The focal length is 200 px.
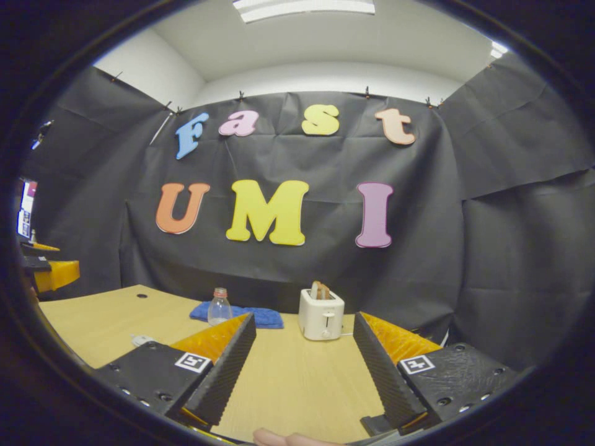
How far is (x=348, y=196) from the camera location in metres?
0.815

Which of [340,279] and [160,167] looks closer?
[340,279]

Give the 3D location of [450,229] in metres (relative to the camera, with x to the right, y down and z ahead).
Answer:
(0.637, 0.026, 0.651)

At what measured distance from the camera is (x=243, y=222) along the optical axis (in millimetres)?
879

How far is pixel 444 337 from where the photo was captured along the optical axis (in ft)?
1.825

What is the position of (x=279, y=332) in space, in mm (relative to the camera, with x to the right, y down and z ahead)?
(-70, 450, 624)

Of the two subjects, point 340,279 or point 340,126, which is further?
point 340,126

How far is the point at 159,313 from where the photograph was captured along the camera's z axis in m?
0.576

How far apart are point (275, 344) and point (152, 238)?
0.910 meters

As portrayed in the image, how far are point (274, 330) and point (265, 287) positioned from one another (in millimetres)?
228

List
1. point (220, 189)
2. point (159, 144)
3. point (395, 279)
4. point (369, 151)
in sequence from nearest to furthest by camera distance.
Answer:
point (395, 279) → point (369, 151) → point (220, 189) → point (159, 144)

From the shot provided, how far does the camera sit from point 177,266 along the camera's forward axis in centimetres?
86.8

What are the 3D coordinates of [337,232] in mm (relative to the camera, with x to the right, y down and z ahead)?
(162, 44, 799)

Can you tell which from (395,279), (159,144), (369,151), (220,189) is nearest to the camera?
(395,279)

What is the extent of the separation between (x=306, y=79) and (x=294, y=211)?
3.903ft

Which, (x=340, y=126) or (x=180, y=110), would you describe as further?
(x=180, y=110)

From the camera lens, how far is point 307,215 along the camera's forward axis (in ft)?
2.767

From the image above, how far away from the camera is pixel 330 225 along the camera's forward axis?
2.679 ft

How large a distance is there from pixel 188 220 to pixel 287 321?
731mm

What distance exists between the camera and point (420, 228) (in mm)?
714

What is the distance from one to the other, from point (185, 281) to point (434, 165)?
1.370m

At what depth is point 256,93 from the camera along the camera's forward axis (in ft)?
3.755

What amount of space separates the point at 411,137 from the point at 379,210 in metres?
0.499
